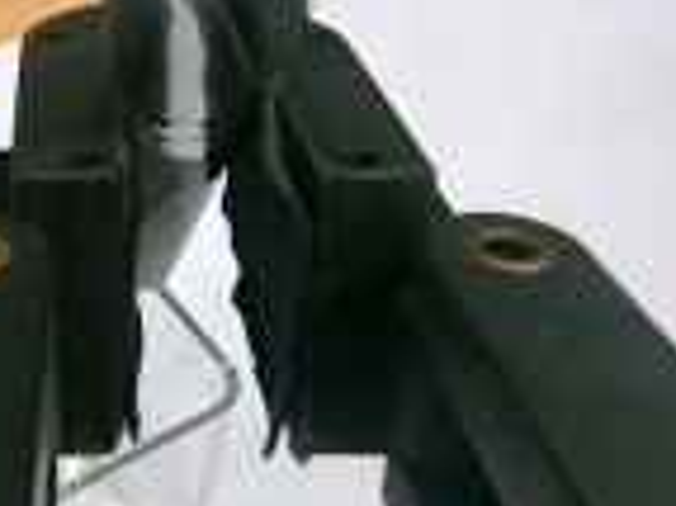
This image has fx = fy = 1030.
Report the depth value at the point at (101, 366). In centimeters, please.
Roughly 9 centimeters.

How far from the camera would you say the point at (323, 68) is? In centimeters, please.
Roughly 10 centimeters.

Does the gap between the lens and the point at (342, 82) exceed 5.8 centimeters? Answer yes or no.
Yes.

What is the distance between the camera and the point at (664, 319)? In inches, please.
Roughly 14 inches.

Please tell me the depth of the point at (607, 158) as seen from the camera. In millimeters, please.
Roughly 398 millimeters.

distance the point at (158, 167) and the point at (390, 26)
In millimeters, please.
Roughly 345 millimeters.

